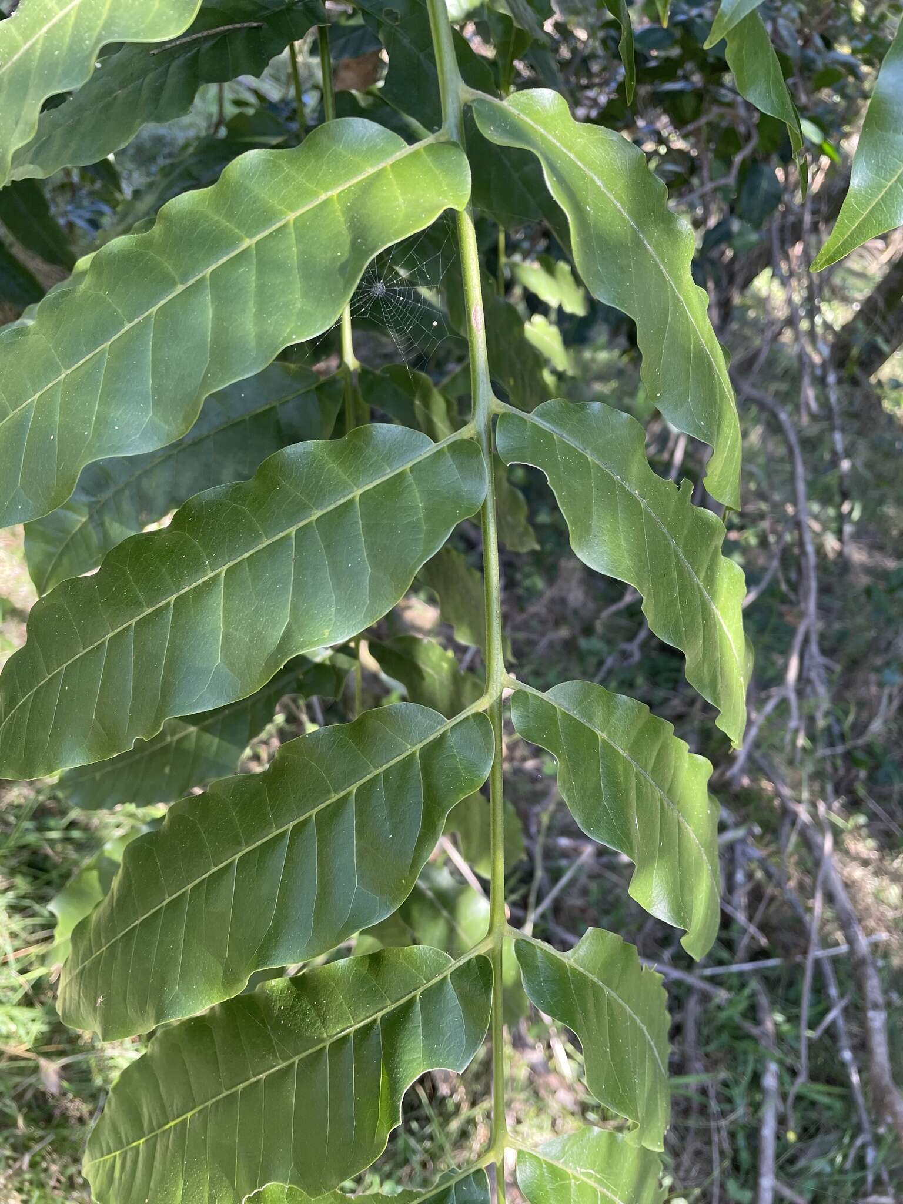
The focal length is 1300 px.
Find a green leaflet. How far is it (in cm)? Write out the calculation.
Position in the image: (271, 866)
Opposite edges: (62, 1010), (488, 721)
Size in the image = sqrt((488 - 62)^2 + (1010 - 721)^2) = 515 px
Physical size: about 14.0 cm
Distance from the camera = focal length * physical size / size in the image = 1300 * 14.0 / 515 = 35.3 cm
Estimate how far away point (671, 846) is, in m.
0.373
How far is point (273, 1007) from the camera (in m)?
0.353
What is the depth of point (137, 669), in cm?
35.0
